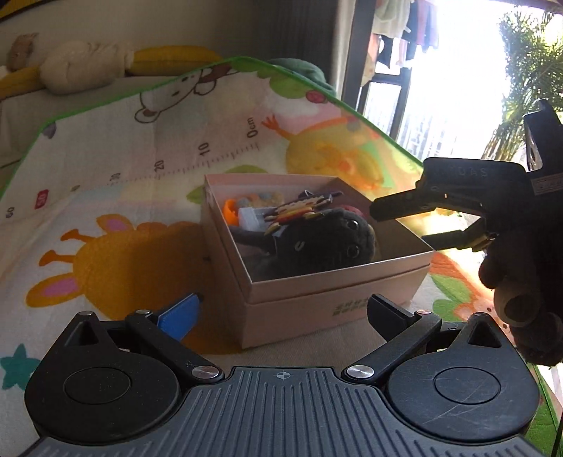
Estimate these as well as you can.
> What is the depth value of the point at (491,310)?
26.4 cm
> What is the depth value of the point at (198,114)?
50.4 cm
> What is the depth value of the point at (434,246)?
24.2 cm
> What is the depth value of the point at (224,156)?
49.0 cm
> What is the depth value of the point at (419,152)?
245.2 cm
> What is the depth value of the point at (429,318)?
8.4 cm
